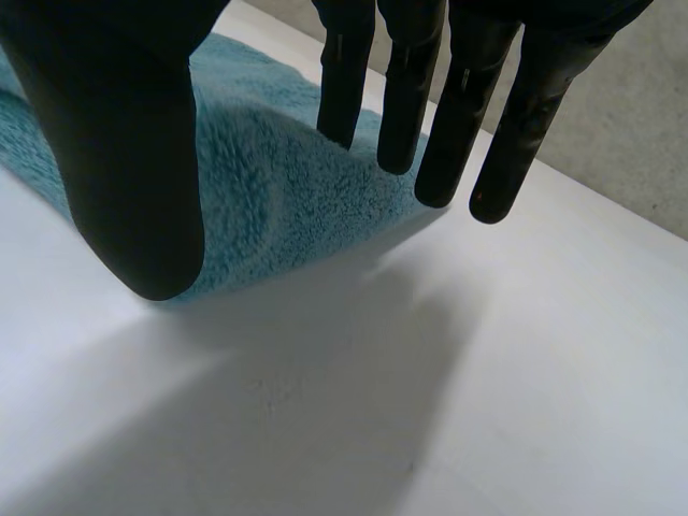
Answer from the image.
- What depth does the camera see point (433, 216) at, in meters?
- It's 0.353 meters away.
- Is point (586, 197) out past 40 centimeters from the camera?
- yes
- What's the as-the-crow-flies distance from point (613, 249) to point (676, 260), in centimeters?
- About 9.7 centimeters.
